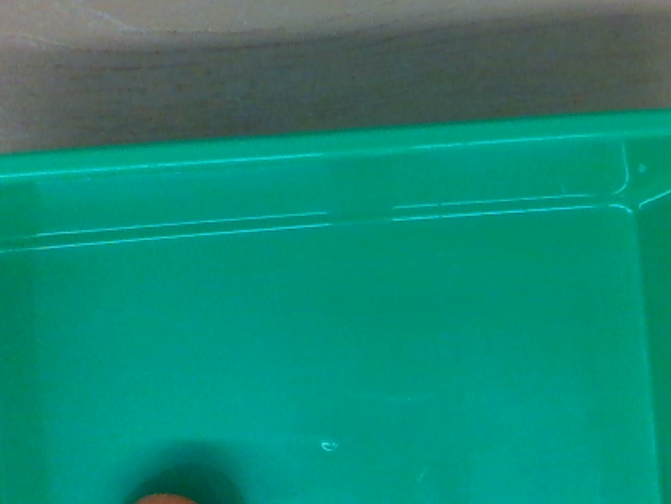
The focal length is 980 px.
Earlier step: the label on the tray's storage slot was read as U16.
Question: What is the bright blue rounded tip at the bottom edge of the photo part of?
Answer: The rounded tip at the bottom edge is orange-brown rather than blue, and too little of it shows to say what it's part of.

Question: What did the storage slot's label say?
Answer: U16

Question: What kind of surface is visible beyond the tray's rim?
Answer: A wood-grain surface

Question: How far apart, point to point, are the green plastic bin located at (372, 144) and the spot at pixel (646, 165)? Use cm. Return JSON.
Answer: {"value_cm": 13.7}

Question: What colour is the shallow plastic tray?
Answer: The tray is green.

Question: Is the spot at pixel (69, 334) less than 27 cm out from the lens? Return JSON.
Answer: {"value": false}

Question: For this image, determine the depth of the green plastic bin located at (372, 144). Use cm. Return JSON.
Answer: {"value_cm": 39.5}

